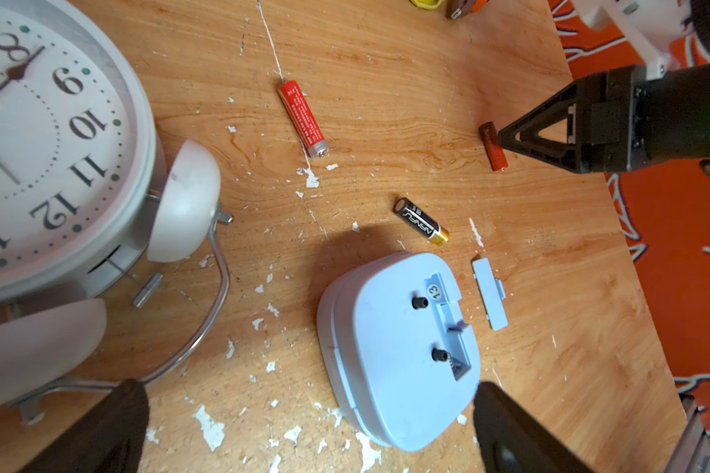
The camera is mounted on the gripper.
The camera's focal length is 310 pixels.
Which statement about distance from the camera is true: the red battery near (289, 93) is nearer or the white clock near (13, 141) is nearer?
the white clock is nearer

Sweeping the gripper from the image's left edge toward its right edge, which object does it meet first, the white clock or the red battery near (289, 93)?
the white clock

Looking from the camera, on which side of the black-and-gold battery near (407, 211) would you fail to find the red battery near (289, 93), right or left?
right

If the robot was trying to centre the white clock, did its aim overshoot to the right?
yes

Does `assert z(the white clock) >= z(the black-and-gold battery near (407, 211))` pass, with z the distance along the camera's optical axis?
no

